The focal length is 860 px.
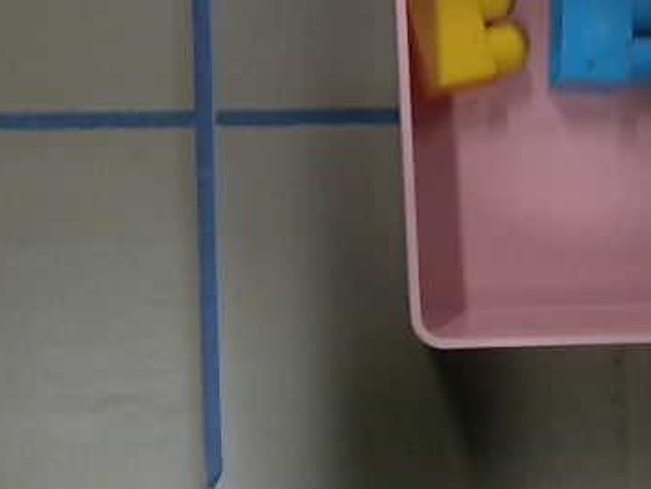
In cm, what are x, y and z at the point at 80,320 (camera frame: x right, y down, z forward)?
(-14.0, 4.3, 49.1)

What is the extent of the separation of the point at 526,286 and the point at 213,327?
181 mm

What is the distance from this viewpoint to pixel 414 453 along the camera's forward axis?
0.489 metres

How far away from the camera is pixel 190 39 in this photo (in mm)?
493

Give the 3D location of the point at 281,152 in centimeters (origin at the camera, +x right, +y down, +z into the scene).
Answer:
(-2.5, -5.3, 49.2)

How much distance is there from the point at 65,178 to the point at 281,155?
12.4 centimetres

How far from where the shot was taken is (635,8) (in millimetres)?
461

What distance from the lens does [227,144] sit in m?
0.492

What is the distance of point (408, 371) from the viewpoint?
1.607 feet

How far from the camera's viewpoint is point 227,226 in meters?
0.492

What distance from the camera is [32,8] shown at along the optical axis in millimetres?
493

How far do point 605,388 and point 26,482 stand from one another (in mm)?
335

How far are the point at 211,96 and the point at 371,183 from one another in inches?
4.13

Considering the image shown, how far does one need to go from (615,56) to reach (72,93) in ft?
0.993

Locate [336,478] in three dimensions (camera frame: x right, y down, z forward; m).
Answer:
(0.006, 0.134, 0.489)

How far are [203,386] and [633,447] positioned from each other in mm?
249

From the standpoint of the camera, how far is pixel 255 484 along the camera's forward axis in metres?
0.489

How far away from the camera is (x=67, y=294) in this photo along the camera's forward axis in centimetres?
49.1
